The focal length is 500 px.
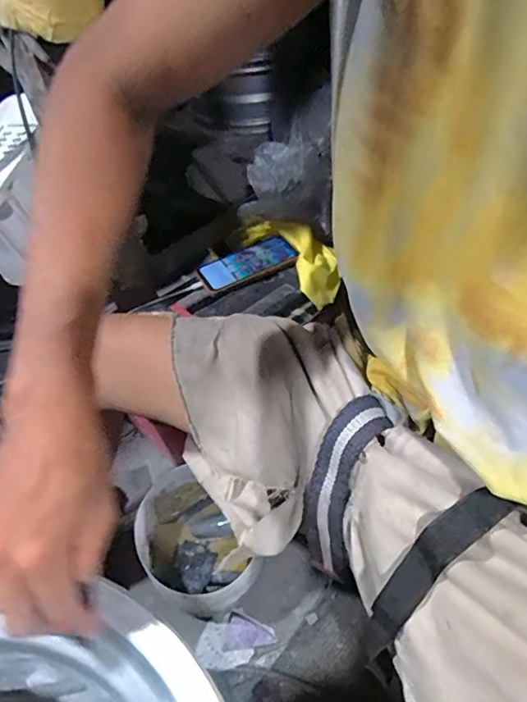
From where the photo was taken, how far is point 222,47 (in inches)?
11.28

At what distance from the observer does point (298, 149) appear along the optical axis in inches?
34.27

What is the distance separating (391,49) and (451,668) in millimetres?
340

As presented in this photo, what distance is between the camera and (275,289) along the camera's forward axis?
2.519 feet

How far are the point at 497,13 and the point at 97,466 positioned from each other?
309mm

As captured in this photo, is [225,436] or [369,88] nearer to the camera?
[369,88]

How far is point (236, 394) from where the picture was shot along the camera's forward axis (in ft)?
1.66

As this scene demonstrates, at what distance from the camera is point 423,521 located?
1.073 ft

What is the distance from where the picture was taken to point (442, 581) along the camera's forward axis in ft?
1.04

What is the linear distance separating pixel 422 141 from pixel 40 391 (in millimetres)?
260

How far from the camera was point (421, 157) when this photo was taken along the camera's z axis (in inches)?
10.18

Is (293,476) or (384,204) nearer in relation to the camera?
(384,204)

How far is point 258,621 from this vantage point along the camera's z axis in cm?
60.4

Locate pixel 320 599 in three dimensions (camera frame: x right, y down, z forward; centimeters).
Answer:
(7.0, 30.4, 61.7)

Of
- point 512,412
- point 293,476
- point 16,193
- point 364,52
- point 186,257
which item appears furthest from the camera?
point 186,257

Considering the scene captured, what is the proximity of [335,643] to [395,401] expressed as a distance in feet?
1.14

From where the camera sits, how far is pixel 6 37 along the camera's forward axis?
52.6cm

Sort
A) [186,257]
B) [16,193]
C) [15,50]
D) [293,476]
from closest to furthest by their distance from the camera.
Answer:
[293,476] < [15,50] < [16,193] < [186,257]

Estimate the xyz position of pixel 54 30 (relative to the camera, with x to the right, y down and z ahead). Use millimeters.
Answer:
(-202, -310, 488)

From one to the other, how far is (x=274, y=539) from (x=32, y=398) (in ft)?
0.95

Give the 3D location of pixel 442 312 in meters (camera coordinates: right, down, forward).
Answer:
(0.104, -0.023, 0.292)

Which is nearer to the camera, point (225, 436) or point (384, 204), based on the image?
point (384, 204)

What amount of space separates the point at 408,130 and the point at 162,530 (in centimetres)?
57.3
